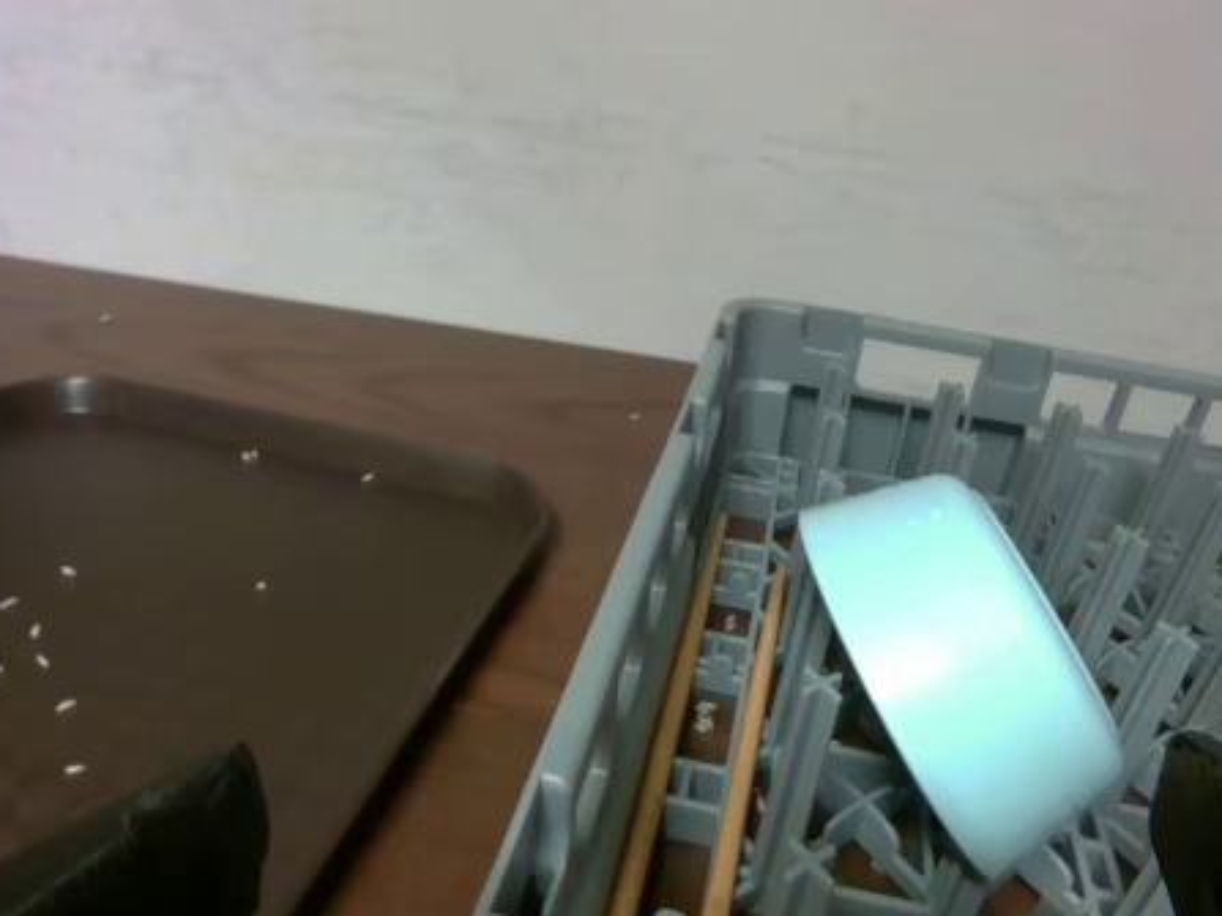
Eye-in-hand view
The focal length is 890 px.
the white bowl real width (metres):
0.05
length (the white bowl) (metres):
0.10
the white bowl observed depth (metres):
0.21
